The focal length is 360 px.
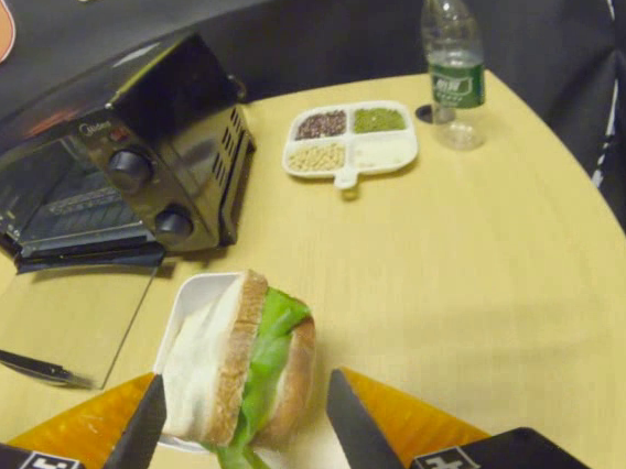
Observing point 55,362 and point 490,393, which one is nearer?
point 490,393

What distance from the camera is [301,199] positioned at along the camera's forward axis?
367 mm

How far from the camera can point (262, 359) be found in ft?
0.53

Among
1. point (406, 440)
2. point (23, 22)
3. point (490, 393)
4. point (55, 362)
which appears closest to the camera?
point (406, 440)

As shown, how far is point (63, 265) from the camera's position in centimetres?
35.1

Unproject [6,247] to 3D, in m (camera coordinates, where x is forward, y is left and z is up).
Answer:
(0.347, 0.409, -0.018)

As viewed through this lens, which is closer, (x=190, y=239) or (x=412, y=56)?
(x=190, y=239)

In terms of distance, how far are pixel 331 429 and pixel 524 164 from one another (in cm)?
34.1

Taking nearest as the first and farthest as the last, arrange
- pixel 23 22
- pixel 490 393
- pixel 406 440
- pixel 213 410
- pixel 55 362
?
pixel 406 440 < pixel 213 410 < pixel 490 393 < pixel 55 362 < pixel 23 22

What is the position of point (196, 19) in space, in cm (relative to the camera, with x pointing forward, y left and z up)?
(48.8, 17.6, 43.1)

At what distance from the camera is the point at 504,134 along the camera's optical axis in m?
0.37

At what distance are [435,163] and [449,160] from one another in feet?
0.06

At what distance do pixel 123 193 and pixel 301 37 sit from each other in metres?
0.45

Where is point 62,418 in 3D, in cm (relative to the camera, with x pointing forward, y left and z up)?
(7.9, 7.8, -7.0)

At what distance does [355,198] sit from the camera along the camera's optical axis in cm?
35.1

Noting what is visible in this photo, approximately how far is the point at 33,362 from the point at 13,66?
801 millimetres

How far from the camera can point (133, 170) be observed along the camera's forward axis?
23.8cm

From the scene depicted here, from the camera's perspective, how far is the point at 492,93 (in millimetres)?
427

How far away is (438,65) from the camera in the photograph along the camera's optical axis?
0.29 metres

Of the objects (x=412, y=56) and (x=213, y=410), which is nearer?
(x=213, y=410)

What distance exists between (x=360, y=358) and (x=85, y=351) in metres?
0.27

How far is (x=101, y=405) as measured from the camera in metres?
0.09

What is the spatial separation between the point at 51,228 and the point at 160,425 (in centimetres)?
41.2
